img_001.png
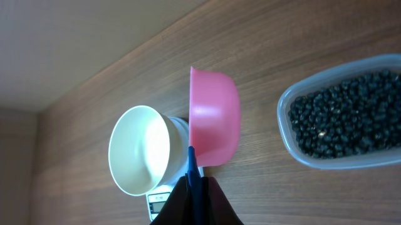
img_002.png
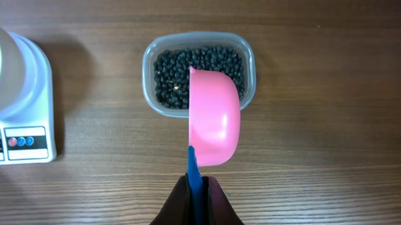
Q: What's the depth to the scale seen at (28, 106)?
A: about 33 centimetres
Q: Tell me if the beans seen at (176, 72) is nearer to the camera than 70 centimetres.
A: yes
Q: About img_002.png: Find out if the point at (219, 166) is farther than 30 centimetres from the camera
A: yes
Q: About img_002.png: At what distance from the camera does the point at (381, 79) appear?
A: about 37 centimetres
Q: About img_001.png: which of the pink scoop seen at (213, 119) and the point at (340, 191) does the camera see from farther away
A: the point at (340, 191)
